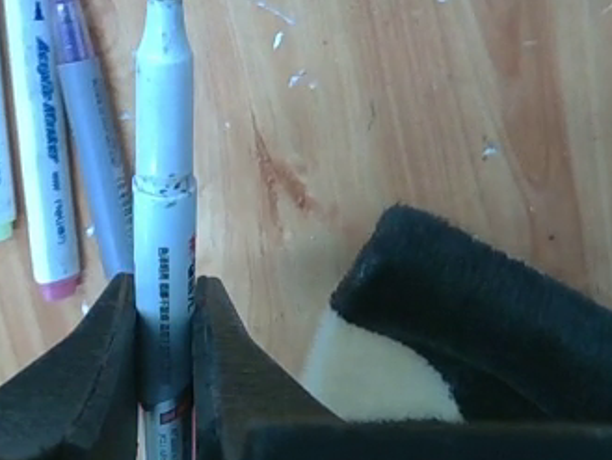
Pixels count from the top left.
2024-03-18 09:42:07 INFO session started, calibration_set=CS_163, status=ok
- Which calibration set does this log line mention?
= The log line gives the calibration set as CS_163.
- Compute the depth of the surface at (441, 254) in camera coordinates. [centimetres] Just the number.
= 17.8
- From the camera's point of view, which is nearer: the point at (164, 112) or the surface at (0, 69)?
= point at (164, 112)
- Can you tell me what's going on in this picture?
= A dark gripper is holding a white marker over a wooden surface, with other pens or markers on the left and a fuzzy black and cream item on the right.
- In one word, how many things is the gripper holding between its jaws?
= One
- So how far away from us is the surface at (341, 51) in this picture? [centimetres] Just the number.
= 18.1
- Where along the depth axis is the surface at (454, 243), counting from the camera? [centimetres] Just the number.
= 18.1
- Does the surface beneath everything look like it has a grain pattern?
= Yes, it has a visible grain pattern.
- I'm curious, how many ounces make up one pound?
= 16 ounces
